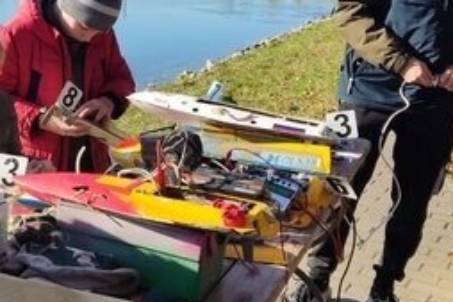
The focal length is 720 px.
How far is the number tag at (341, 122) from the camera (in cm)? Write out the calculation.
Opposite edges: (324, 123), (357, 123)
True size ≈ 14.4 cm
Size in pixels = 357 − 324 = 33 px
Distance from the camera = focal length × true size ÷ size in pixels = 720 × 14.4 ÷ 33 = 314.2 cm
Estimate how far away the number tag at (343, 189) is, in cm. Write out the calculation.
Opposite edges: (325, 176), (357, 199)
True size ≈ 14.1 cm
Size in pixels = √((357 − 325)² + (199 − 176)²) = 39 px
Distance from the camera = focal length × true size ÷ size in pixels = 720 × 14.1 ÷ 39 = 260.3 cm
